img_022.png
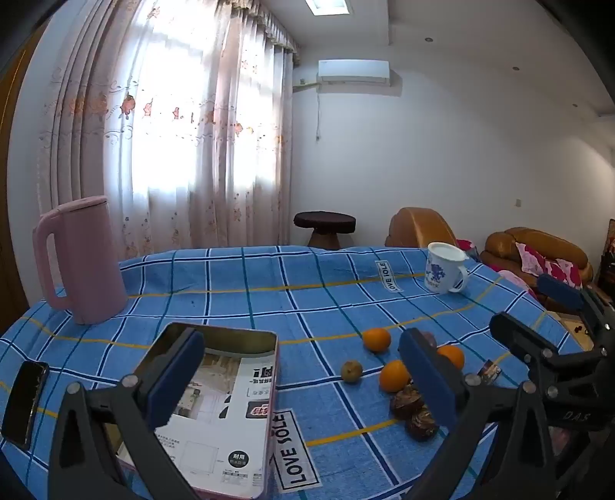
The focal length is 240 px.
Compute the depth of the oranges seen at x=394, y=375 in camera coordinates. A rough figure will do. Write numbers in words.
Two hundred twenty-nine millimetres.

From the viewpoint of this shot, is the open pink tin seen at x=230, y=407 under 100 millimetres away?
No.

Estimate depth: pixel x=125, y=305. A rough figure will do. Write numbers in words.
Three hundred sixty-two millimetres.

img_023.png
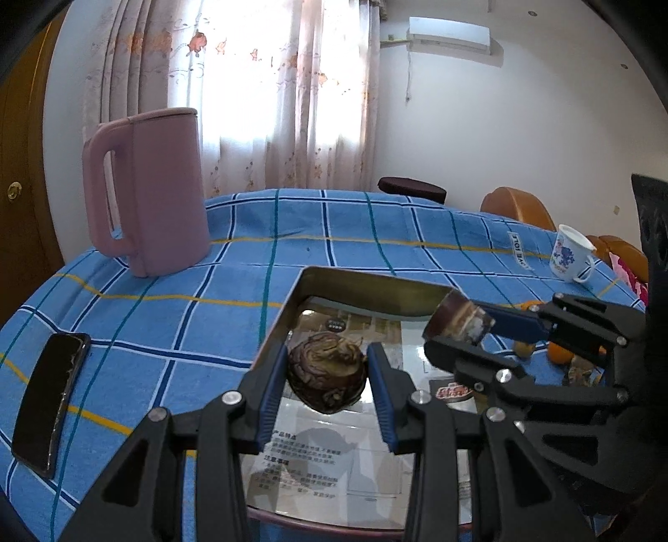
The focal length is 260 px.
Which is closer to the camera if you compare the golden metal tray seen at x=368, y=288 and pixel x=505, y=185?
The golden metal tray seen at x=368, y=288.

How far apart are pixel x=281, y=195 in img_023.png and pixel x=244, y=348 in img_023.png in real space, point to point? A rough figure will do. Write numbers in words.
Two hundred ninety-five millimetres.

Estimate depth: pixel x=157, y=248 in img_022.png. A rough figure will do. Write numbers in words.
One thousand one hundred ten millimetres.

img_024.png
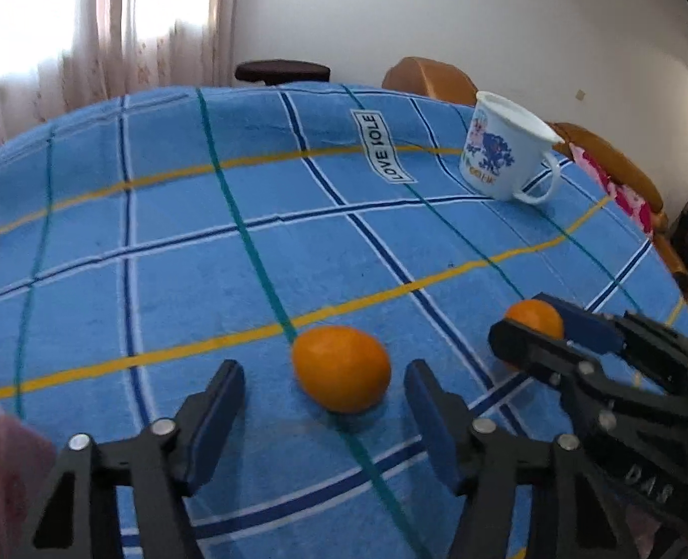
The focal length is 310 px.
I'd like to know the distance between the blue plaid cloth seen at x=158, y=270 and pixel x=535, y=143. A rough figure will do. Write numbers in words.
Three hundred thirty millimetres.

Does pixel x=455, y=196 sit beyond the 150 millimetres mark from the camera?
Yes.

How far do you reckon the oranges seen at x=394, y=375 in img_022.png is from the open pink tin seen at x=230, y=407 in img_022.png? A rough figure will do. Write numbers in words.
One hundred eighty-three millimetres.

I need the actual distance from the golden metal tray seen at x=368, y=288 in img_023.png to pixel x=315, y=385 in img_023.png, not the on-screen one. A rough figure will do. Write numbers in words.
One hundred forty-six millimetres.

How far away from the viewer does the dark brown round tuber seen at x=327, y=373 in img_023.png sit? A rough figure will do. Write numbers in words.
One hundred three millimetres.

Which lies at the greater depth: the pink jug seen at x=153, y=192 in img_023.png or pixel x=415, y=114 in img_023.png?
Pixel x=415, y=114 in img_023.png.

